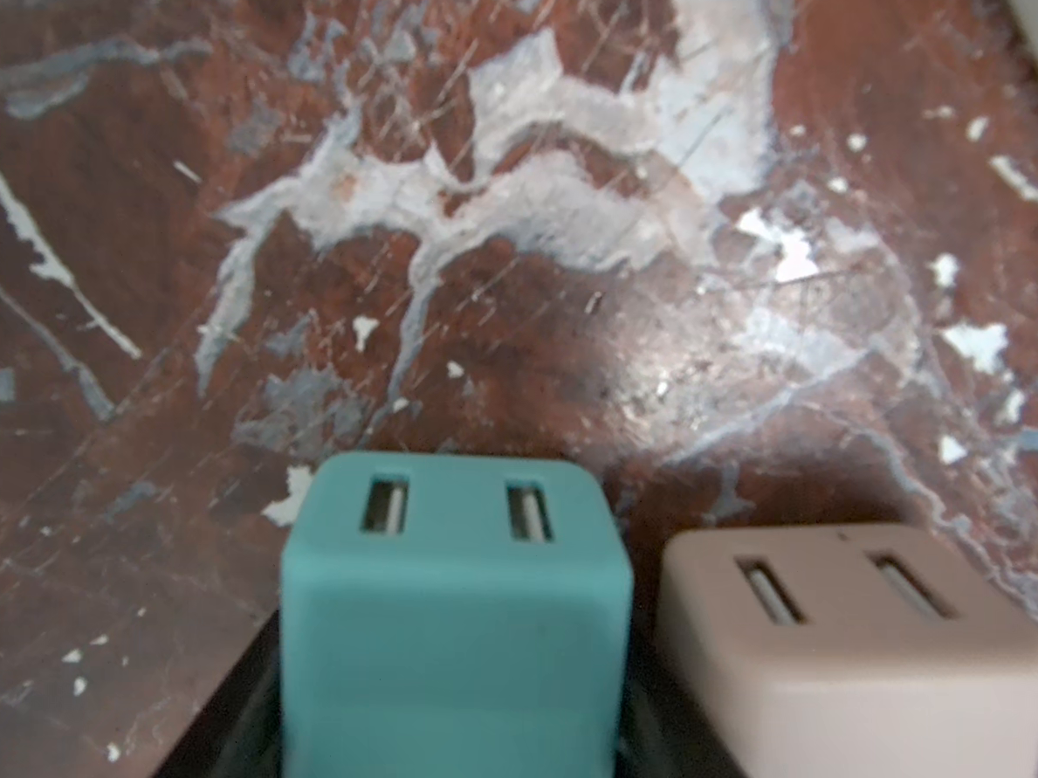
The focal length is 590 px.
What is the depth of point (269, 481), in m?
0.090
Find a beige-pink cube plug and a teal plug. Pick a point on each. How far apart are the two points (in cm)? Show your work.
Beige-pink cube plug: pixel (869, 675), depth ≈ 6.6 cm
Teal plug: pixel (456, 574), depth ≈ 6.6 cm
Gap in the image plane ≈ 4.8 cm
Depth gap = 6.6 - 6.6 = 0.0 cm
Straight-line distance = sqrt(gap in the image plane^2 + depth gap^2) = sqrt(4.8^2 + 0.0^2) = 4.8 cm
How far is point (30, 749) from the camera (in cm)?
10.6
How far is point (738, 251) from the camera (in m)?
0.079
